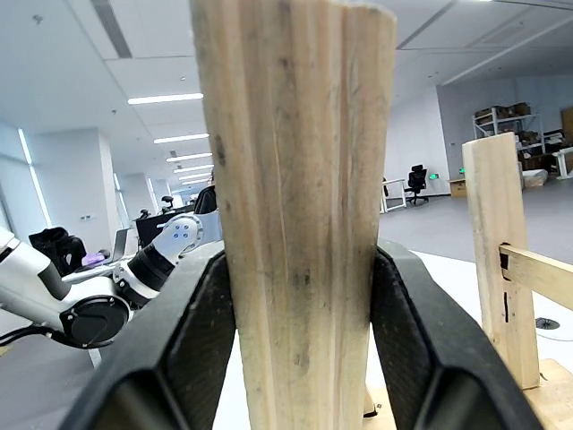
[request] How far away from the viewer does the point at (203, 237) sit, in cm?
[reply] 35.6 centimeters
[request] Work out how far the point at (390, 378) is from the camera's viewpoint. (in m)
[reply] 0.072 meters
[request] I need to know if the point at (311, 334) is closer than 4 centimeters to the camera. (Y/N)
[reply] N
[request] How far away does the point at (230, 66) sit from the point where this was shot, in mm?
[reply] 60 millimeters
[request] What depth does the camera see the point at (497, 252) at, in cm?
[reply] 22.9 centimeters
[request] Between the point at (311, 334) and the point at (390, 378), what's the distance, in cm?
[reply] 2.4 centimeters
